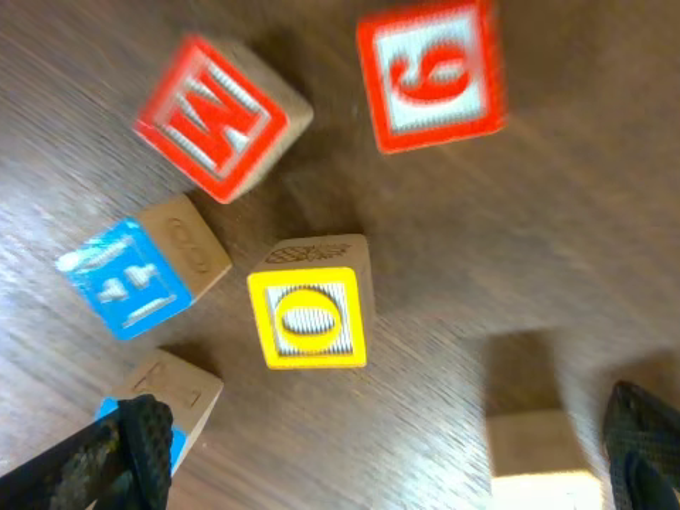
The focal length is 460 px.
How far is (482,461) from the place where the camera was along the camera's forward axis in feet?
0.566

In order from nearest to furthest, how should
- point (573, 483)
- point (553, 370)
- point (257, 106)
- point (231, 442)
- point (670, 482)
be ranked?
1. point (670, 482)
2. point (257, 106)
3. point (573, 483)
4. point (553, 370)
5. point (231, 442)

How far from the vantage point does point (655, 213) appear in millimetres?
131

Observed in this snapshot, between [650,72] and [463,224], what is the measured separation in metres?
0.066

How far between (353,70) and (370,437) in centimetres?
13.2

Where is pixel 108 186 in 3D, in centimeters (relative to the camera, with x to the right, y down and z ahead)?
(-7.8, -2.3, 16.0)

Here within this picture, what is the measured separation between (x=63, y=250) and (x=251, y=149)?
9.9cm

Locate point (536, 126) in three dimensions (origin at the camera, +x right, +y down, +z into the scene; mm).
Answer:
(57, -37, 130)

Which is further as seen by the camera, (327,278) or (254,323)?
(254,323)

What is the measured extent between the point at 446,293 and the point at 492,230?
2.6 centimetres

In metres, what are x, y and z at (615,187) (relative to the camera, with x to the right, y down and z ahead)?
(0.082, -0.020, 0.131)

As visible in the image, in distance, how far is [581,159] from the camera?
130 mm

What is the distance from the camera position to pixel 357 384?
0.559 ft

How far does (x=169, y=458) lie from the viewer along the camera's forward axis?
9.4 centimetres

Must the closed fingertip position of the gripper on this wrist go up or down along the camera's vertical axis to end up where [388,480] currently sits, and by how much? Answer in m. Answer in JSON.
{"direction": "down", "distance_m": 0.057}

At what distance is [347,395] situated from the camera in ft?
0.567

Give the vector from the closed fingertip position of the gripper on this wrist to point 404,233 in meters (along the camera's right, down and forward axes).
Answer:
(0.015, -0.041, 0.053)

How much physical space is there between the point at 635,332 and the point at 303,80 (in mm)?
133

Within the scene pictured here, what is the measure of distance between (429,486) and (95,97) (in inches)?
7.27

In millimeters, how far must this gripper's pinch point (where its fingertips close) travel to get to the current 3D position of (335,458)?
101

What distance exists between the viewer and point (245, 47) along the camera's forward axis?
13.4 cm

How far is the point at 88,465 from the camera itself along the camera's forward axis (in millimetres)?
70

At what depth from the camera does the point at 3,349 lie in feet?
0.635

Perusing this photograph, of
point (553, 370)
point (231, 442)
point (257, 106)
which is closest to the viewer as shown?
point (257, 106)

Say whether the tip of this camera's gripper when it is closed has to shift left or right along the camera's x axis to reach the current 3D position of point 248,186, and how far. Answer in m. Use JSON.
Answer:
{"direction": "left", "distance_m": 0.031}

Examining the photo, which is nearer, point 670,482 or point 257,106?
point 670,482
